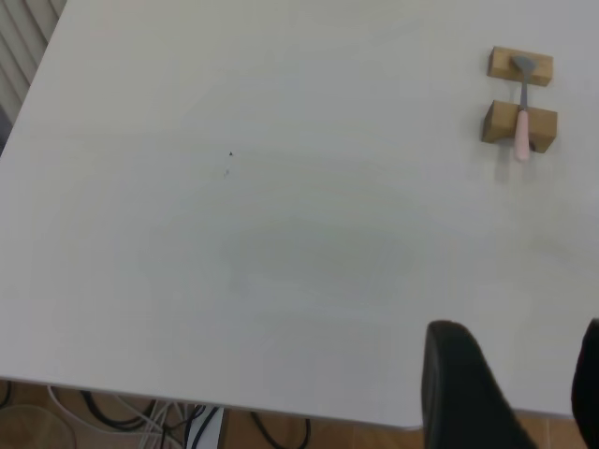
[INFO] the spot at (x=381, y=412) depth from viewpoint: 17.8 inches.
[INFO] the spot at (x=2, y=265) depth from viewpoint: 20.1 inches.
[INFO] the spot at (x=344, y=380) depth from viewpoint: 18.2 inches.
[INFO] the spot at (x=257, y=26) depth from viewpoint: 25.2 inches.
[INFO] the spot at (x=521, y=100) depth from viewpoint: 22.8 inches.
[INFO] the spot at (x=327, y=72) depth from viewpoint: 24.0 inches.
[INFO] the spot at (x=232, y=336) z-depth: 18.9 inches.
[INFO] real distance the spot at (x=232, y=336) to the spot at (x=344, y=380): 3.9 inches.
